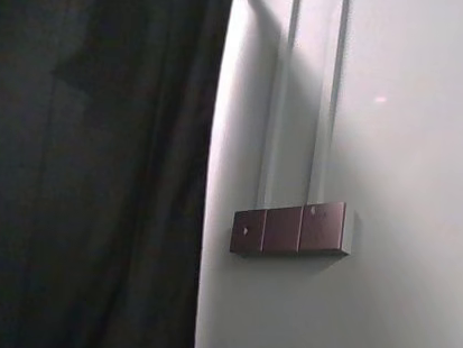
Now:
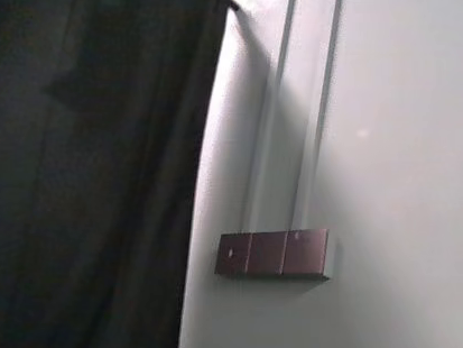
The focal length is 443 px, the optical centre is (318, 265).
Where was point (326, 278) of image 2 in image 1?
[345, 254]
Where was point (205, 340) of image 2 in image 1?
[222, 321]
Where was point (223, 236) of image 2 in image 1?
[237, 213]
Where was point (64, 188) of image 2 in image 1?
[73, 167]
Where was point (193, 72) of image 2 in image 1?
[201, 44]
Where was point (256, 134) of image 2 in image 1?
[268, 106]
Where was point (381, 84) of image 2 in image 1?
[399, 47]
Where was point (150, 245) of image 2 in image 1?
[163, 225]
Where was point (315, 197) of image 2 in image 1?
[331, 169]
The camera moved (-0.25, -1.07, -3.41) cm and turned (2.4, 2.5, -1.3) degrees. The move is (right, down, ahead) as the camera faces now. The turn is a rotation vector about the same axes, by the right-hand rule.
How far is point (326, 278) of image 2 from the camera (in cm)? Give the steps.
Match in image 1: (345, 254)
Lens distortion: small
Without the rotation = (345, 254) rotated by (-2.4, -2.5, 1.3) degrees = (326, 273)
Shift in y = 273 − 278 = -5 px, too small to triangulate
Depth by eye ≈ 82.4 cm
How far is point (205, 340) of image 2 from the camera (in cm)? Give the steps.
Match in image 1: (222, 321)
Lens distortion: small
Without the rotation = (222, 321) rotated by (-2.4, -2.5, 1.3) degrees = (199, 338)
Shift in x = 199 − 205 = -6 px, too small to triangulate
Depth by eye ≈ 93.3 cm
